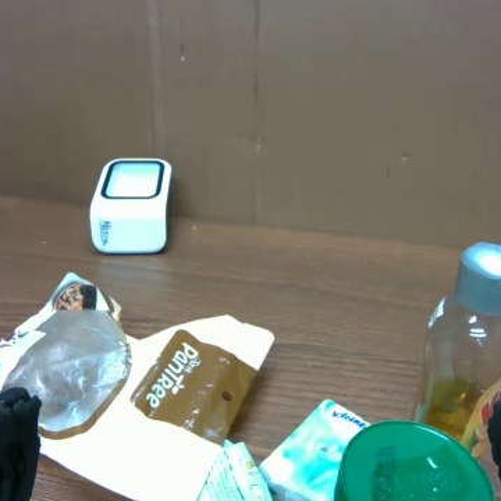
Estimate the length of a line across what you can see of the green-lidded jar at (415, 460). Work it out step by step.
Real size: about 6.0 cm
Edges: (343, 460), (475, 460)
Size in pixels = 475 - 343 = 132 px
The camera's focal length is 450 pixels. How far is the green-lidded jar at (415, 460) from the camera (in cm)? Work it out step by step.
Depth = focal length * real size / size in pixels = 450 * 6.0 / 132 = 20.5 cm
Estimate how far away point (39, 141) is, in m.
0.684
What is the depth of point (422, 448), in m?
0.208
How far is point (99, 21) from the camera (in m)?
0.588
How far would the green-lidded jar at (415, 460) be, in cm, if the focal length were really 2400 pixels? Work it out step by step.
Depth = focal length * real size / size in pixels = 2400 * 6.0 / 132 = 109.1 cm
